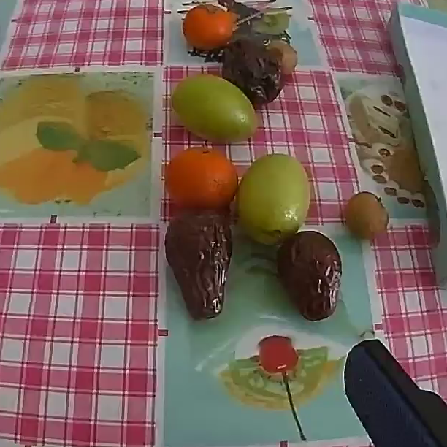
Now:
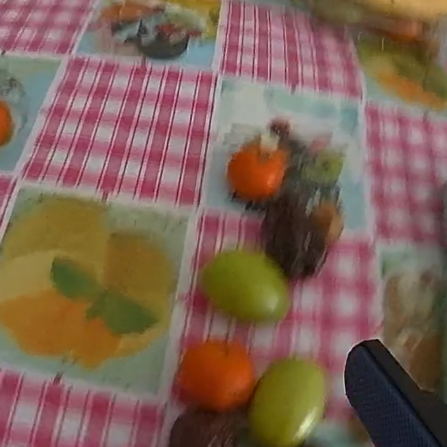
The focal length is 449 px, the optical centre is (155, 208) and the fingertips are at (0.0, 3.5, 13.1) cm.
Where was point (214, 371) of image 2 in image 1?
[195, 165]
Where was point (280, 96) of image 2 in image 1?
out of view
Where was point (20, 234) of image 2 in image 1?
[6, 112]
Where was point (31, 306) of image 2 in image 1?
[22, 165]
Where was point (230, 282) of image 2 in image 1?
[197, 104]
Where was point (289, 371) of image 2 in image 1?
[267, 164]
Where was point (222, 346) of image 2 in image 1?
[200, 148]
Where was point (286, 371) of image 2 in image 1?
[264, 165]
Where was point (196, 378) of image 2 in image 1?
[180, 180]
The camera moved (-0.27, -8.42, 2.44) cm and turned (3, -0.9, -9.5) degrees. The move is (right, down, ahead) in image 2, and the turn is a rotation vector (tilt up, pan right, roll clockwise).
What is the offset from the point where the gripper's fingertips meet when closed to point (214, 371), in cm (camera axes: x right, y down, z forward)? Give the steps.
Same point in image 1: (195, 165)
Lens distortion: large, but it has little effect on this depth
Corrected for the turn = (195, 165) rotated by (-3, 0.9, 9.5) degrees = (207, 196)
Parallax in y = 196 − 371 = -175 px
Pixels from centre = 196 − 208 = -12 px
Depth = (focal length × move down − pixels from centre × move ahead) / parallax = (449 × (-8.42) − (-12) × 2.44) / (-175) = (-3780.58 − (-29.28)) / (-175) = -3751.3 / (-175) = 21.4 cm
Right of the camera ≈ 3.0 cm
Down from the camera ≈ 8.2 cm
From the fingertips = (right, down, depth) − fingertips = (3.0, 8.2, 21.4) − (0.0, 3.5, 13.1) = (3.0, 4.7, 8.3) cm
Between the fingers? no
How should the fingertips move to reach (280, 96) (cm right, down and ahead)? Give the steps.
Same point in image 1: out of view, so can't triangulate
Estimated depth ≈ 34.3 cm
Right of the camera ≈ 10.1 cm
Down from the camera ≈ -9.0 cm
From the fingertips = (right, down, depth) − fingertips = (10.1, -9.0, 34.3) − (0.0, 3.5, 13.1) = (10.1, -12.5, 21.2) cm
Between the fingers? no
